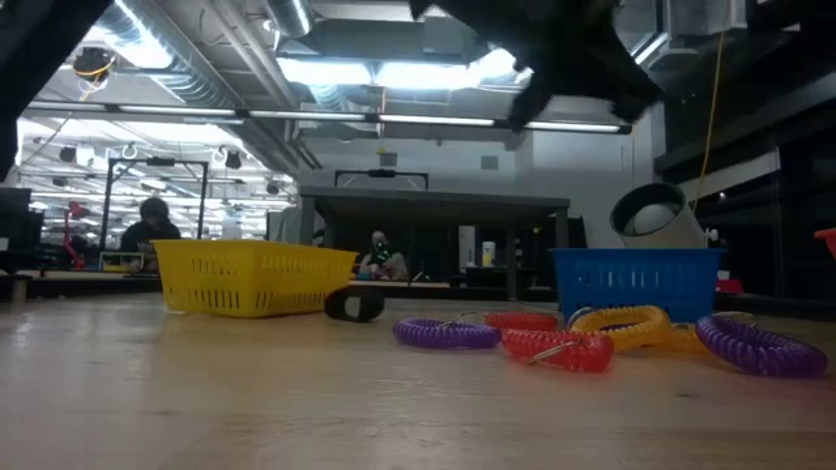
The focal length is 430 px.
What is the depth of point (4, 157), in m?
0.388
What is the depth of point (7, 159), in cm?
39.1
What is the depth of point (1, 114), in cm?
38.1
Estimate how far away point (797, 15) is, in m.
0.350
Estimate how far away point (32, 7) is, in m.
0.362
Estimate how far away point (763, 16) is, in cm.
35.9
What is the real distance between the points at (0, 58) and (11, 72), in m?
0.013
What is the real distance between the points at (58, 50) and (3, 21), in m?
0.038
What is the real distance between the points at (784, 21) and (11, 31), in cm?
65.1
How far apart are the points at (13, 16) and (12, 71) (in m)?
0.045
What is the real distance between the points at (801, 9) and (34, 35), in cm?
64.2
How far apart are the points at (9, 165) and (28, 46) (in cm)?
11.1
